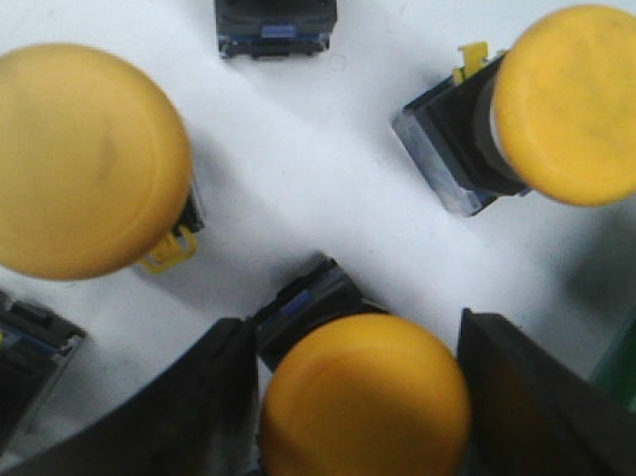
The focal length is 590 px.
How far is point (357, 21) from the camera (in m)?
0.179
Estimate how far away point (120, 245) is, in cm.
9.7
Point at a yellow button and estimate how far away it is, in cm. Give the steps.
Pixel: (81, 166)
Endpoints: (79, 46), (79, 277)
Size in pixels = 277 - 46 = 231 px
Actual size ~ 3.7 cm
Distance = focal length * actual size / size in pixels = 590 * 3.7 / 231 = 9.5 cm
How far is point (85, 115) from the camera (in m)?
0.094
